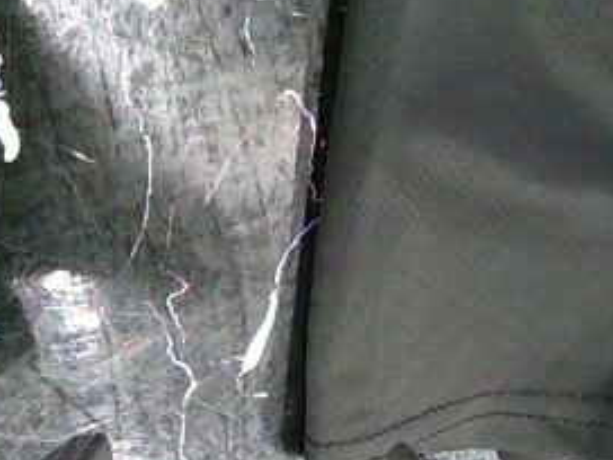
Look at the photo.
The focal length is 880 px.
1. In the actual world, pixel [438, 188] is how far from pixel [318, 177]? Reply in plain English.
Pixel [438, 188] and pixel [318, 177] sit about 2.5 centimetres from each other.
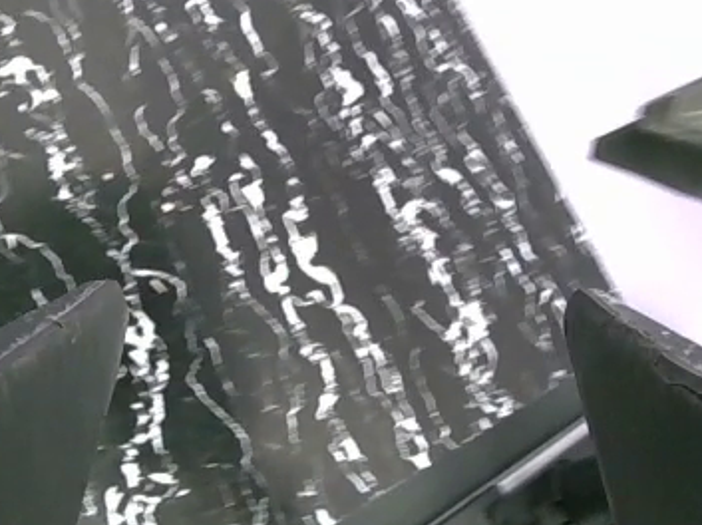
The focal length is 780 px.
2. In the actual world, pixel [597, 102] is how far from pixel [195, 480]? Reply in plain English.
Pixel [597, 102] and pixel [195, 480] sit about 66.3 centimetres from each other.
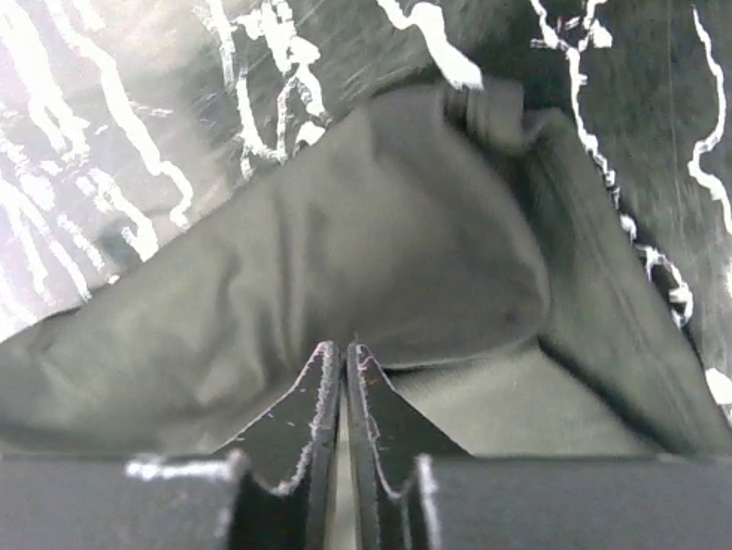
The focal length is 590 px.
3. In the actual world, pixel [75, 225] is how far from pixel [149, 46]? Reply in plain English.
Pixel [75, 225] and pixel [149, 46] sit about 11.8 centimetres from each other.
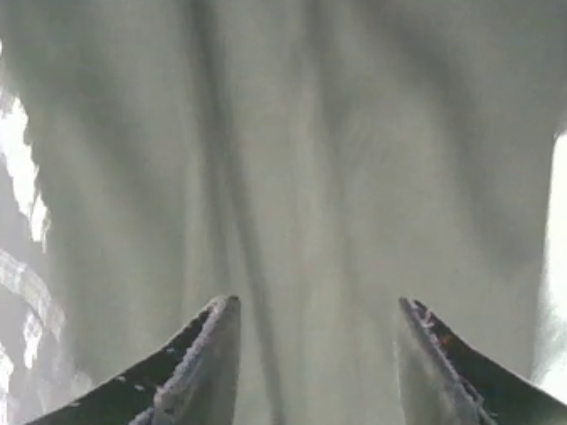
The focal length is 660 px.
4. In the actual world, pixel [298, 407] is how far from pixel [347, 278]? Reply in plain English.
Pixel [298, 407] and pixel [347, 278] sit about 8.8 centimetres from each other.
